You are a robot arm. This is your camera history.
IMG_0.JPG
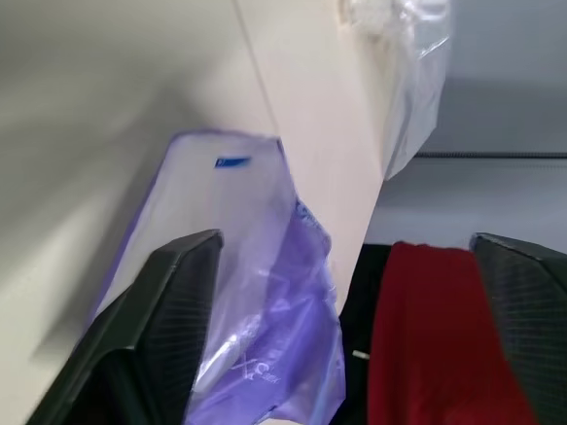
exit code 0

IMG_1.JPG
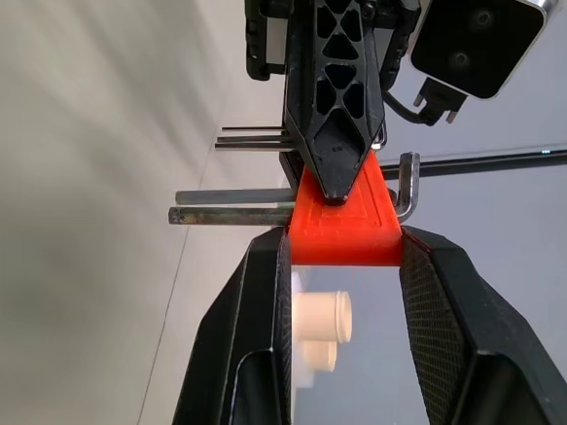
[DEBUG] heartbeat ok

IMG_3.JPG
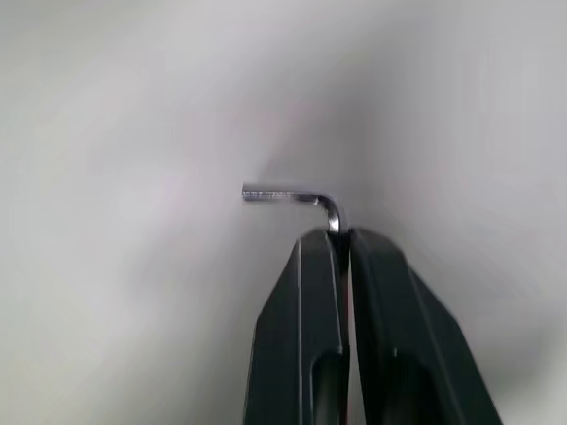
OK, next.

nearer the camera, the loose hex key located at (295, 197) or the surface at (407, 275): The surface at (407, 275).
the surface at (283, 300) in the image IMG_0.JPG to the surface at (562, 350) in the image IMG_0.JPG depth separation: 68 mm.
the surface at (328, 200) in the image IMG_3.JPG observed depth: 105 mm.
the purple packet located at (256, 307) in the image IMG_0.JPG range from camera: 111 mm.
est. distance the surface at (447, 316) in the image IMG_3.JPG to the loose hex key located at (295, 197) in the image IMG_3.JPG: 57 mm.
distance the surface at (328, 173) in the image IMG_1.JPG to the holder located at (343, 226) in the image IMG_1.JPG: 15 mm.
